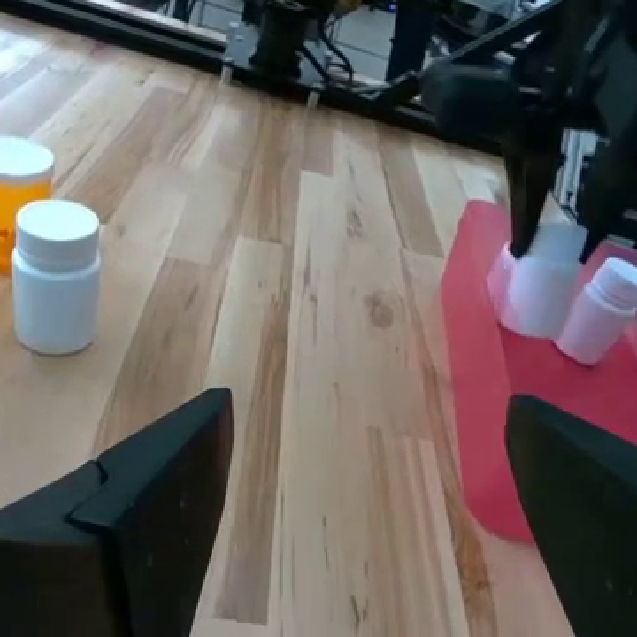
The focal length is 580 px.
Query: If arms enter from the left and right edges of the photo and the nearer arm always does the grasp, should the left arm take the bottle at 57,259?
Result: yes
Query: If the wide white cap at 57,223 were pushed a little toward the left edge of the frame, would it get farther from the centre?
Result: yes
